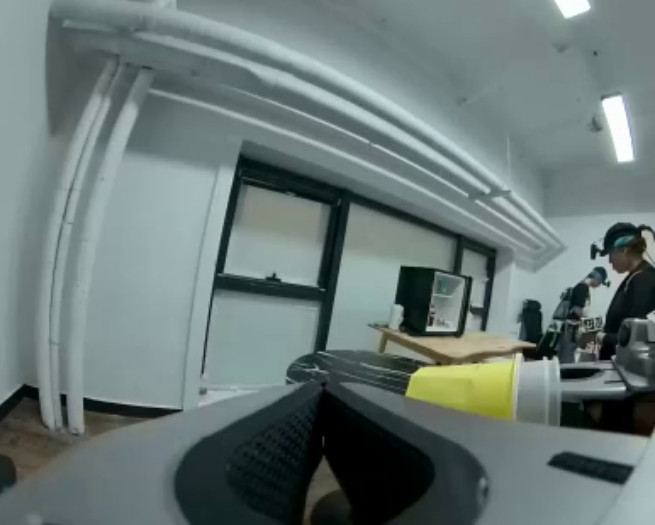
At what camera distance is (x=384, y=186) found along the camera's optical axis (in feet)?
6.505

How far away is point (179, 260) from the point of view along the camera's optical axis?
1.313 m

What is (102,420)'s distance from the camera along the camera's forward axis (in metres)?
1.035

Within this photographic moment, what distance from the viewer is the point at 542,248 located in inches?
141.07

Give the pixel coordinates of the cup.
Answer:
[475, 384]

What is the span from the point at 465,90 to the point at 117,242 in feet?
11.230

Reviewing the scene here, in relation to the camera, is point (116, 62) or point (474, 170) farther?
point (474, 170)

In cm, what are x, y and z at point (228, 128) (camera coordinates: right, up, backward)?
(-61.0, 83.4, -140.8)

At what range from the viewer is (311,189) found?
197.8cm

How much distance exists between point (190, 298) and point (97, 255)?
577 mm

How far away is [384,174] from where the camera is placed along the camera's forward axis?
1.981 m

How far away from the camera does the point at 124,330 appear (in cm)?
117.1

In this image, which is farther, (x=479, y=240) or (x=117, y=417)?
(x=479, y=240)

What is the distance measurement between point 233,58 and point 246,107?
40.2 centimetres

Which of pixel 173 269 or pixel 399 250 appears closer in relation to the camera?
pixel 173 269

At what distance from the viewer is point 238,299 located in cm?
177.9

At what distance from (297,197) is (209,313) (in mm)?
1099

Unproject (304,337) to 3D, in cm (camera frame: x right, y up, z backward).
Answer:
(-18.5, -61.3, -203.9)
